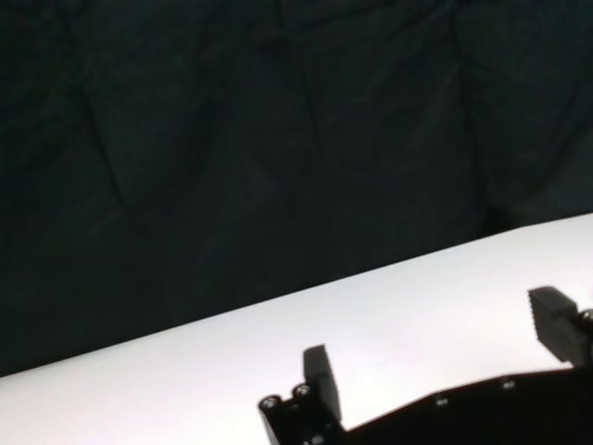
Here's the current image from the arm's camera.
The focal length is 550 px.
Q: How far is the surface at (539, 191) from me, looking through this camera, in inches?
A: Around 24.0 in
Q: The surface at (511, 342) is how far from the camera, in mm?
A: Around 402 mm
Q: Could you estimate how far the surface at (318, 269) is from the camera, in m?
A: Around 0.608 m
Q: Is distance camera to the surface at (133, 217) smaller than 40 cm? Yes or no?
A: No
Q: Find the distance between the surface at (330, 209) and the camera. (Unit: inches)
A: Around 23.0 in
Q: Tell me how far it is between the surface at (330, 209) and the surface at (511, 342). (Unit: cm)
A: Around 24.2 cm
